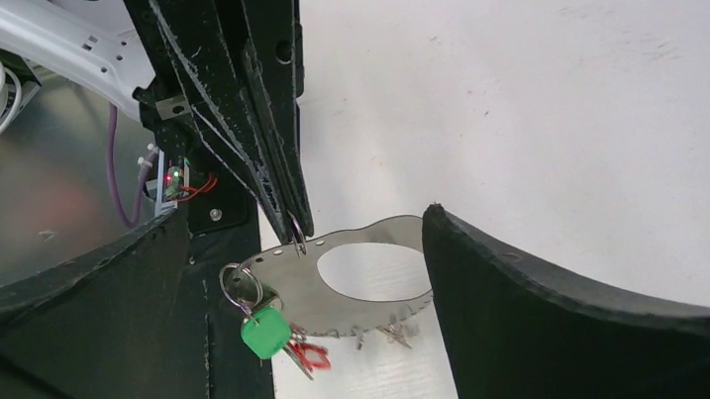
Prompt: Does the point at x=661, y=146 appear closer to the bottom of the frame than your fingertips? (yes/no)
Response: no

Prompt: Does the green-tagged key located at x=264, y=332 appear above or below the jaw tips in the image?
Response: below

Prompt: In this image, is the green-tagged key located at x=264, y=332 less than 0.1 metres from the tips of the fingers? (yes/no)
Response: yes

